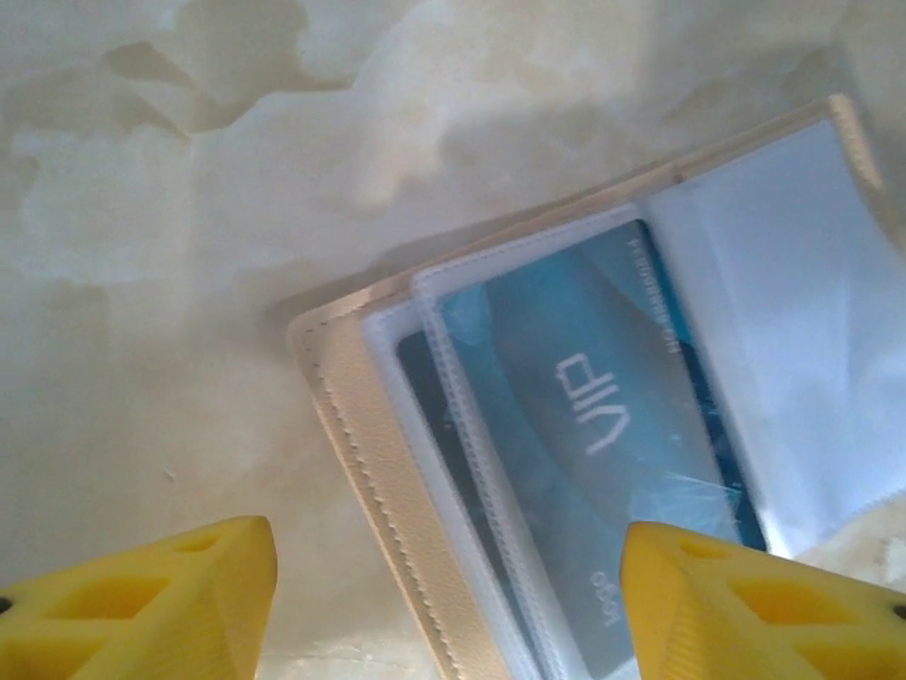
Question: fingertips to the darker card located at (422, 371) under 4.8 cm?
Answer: Yes.

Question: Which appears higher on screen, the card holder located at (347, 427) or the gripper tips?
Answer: The card holder located at (347, 427).

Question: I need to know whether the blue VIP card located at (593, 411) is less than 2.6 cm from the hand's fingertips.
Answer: No.

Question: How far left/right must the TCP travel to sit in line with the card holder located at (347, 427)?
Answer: 2.1 cm to the left.

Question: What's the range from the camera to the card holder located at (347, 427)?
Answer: 11.5 cm.

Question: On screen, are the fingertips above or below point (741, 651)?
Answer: Above.

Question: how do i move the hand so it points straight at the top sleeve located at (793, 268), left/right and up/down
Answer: 8.9 cm to the right; 2.7 cm up.

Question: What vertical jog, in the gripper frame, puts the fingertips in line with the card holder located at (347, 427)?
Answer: 0.6 cm up.

